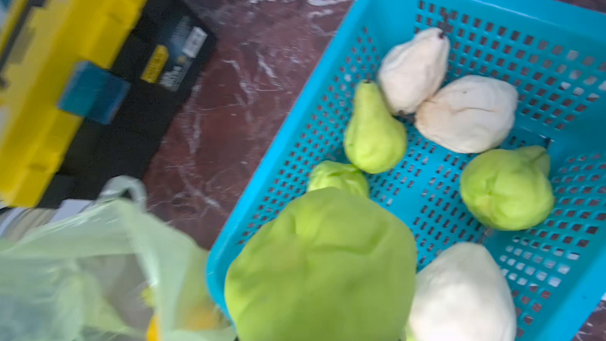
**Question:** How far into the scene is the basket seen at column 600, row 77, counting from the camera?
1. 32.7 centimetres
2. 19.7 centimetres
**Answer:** 2

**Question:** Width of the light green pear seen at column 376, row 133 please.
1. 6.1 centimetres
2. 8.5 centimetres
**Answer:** 1

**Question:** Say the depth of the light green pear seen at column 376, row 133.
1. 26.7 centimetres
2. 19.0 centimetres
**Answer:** 1

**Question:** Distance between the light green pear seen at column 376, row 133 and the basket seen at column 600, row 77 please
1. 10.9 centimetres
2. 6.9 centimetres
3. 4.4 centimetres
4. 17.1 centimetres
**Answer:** 4

